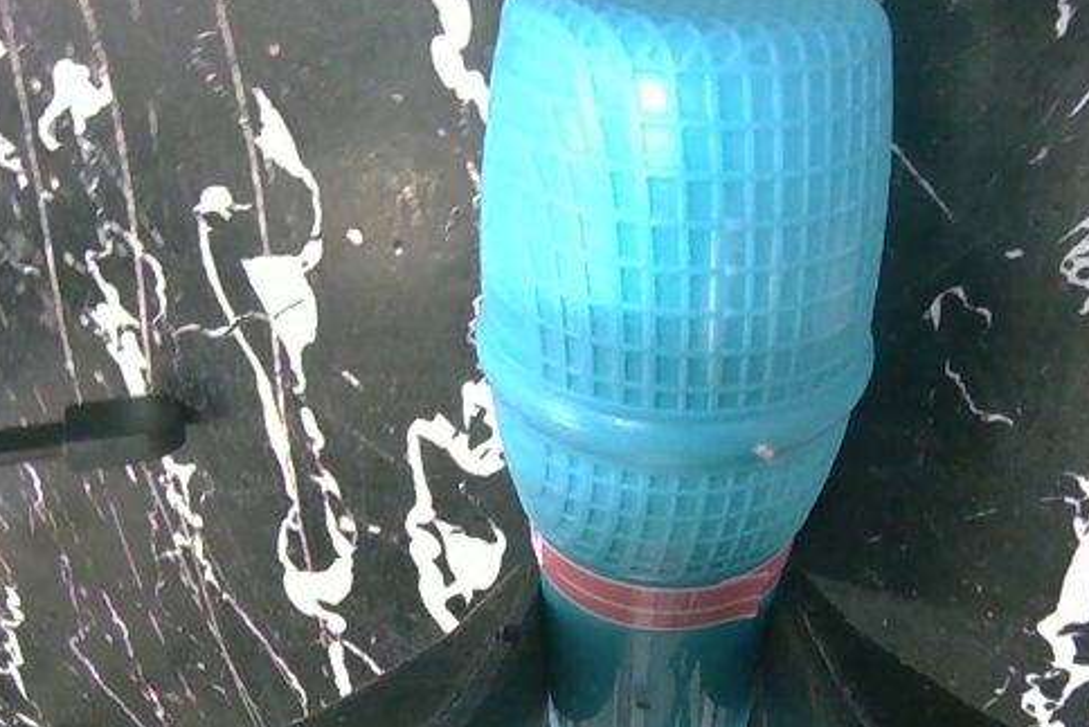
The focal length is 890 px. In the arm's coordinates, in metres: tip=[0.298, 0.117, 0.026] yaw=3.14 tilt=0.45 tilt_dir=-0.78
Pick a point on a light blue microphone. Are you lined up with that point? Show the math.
Light blue microphone: pixel (689, 163)
Where the gripper would land: (658, 583)
Gap right in the image ≈ 0.020 m
Gap up in the image ≈ 0.080 m
Image right, in the arm's axes = (cos(yaw), sin(yaw)) = (cos(3.14), sin(3.14)) = (-1.000, 0.002)
Image up, in the arm's axes = (-sin(yaw), cos(yaw)) = (-0.002, -1.000)
Move = gap right × image right + gap up × image up = 0.020 × (-1.000, 0.002) + 0.080 × (-0.002, -1.000) = (-0.020, -0.080) m
Target = tip + move = (0.298, 0.117) + (-0.020, -0.080) = (0.278, 0.037) m
Length of the move = √((-0.020)² + (-0.080)²) = 0.082 m
Lined up (within 0.02 m)? 0.082 ≥ 0.02, so no
